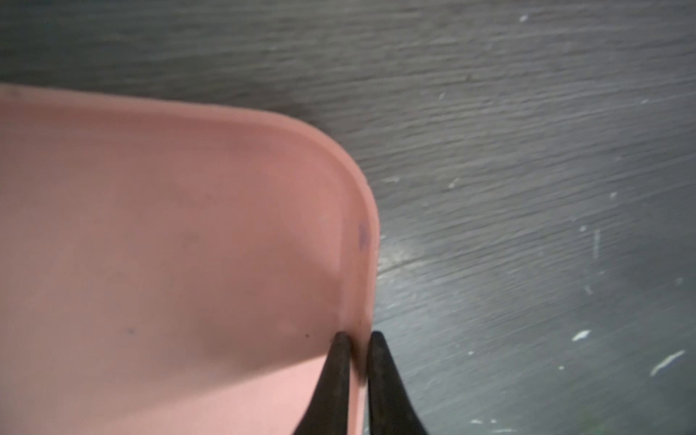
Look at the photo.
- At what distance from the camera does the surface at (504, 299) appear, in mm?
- 119 mm.
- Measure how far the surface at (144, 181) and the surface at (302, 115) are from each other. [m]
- 0.045 m.
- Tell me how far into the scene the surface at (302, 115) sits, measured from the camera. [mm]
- 73 mm.
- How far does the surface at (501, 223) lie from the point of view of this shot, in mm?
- 105 mm.
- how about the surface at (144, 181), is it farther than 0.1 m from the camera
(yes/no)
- No.
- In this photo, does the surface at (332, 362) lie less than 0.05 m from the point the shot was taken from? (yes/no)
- No.
